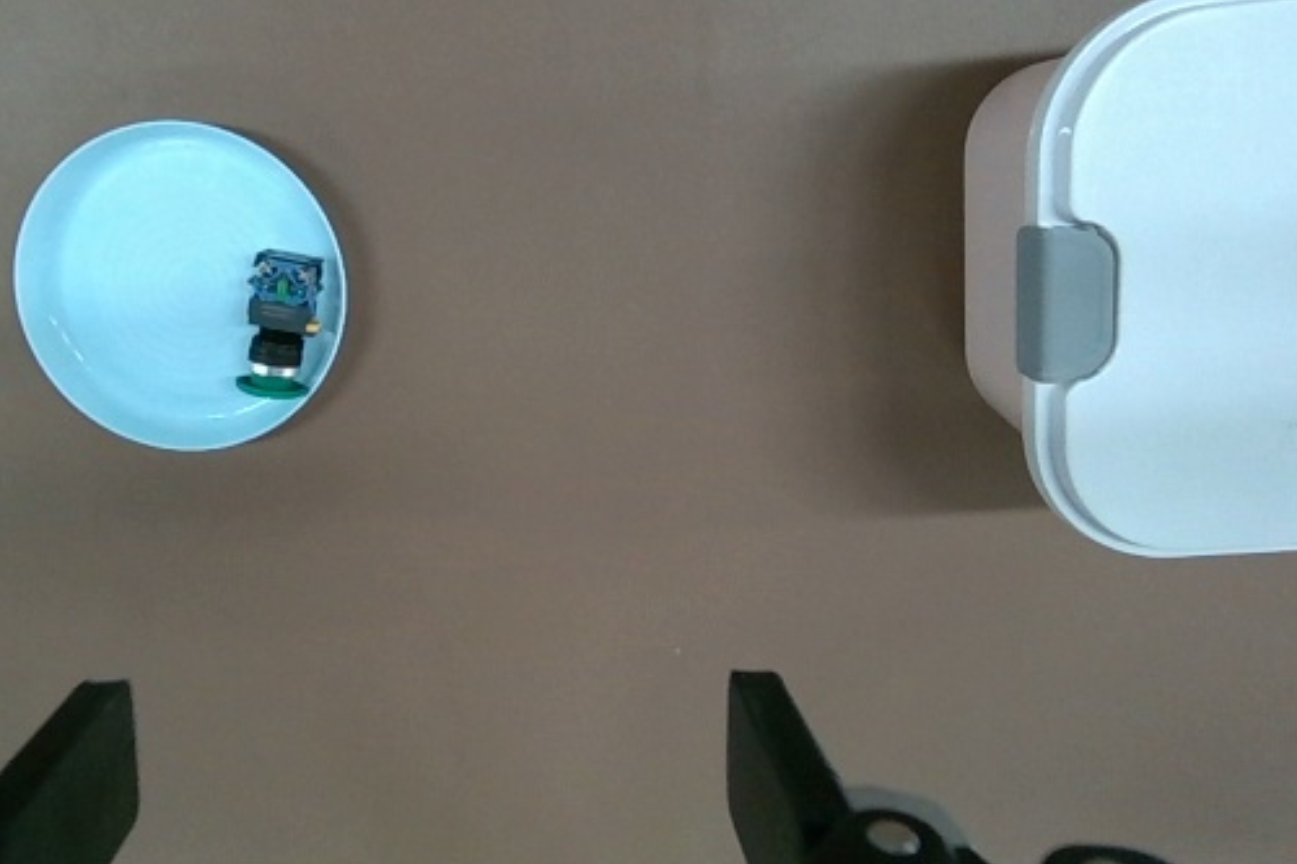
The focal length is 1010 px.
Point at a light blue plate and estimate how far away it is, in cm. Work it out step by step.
Position in the image: (120, 320)
Opposite edges: (14, 285), (346, 285)
Apparent span = 346 - 14 = 332 px
True span ~ 18.7 cm
Depth = focal length * true span / apparent span = 1010 * 18.7 / 332 = 56.9 cm
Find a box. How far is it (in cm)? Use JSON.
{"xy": [1166, 304], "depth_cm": 40.2}
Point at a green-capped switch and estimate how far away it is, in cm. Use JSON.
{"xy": [278, 320], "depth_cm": 54.0}
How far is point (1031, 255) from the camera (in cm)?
40.6
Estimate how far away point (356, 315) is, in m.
0.574
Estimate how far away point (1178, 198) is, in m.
0.393
